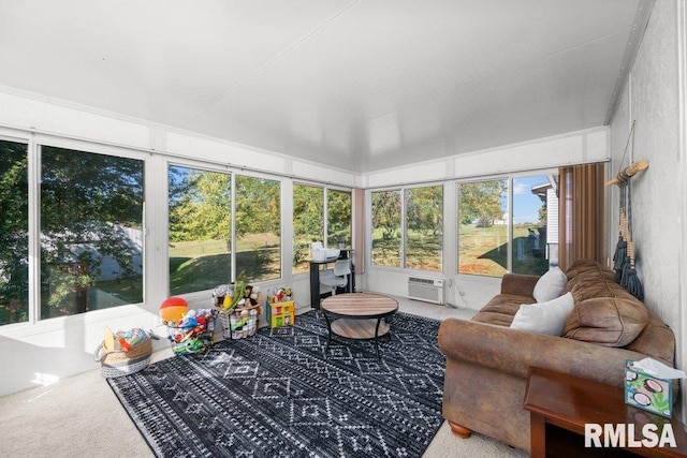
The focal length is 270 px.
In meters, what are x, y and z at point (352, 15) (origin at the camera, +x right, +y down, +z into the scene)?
(0.05, -1.18, 1.49)

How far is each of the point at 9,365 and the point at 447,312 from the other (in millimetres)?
4737

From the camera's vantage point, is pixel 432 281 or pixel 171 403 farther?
pixel 432 281

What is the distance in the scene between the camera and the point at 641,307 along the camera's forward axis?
1.35 metres

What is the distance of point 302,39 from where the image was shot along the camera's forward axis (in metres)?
1.68

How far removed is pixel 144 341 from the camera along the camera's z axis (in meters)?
2.57

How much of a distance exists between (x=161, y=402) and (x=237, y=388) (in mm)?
539

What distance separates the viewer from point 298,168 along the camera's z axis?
4504 millimetres

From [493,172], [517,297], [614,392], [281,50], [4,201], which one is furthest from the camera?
[493,172]

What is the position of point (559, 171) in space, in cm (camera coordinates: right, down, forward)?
(275, -74, 344)

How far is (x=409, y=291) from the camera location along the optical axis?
4.84m

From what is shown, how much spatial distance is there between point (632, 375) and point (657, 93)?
1.40 meters

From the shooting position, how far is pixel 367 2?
1.40 m

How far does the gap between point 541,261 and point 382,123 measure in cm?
293

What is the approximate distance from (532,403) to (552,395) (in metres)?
0.13

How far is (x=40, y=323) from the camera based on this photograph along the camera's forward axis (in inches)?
92.5

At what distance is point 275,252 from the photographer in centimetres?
423

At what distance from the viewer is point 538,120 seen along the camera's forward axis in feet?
9.80

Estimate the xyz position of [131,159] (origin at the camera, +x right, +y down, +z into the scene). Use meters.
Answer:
(-2.26, -0.74, 2.88)

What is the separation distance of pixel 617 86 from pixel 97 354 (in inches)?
201

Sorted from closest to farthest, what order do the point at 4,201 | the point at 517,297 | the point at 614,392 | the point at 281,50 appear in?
the point at 614,392
the point at 281,50
the point at 4,201
the point at 517,297

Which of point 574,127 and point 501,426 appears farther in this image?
point 574,127

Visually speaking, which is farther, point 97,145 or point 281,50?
point 97,145
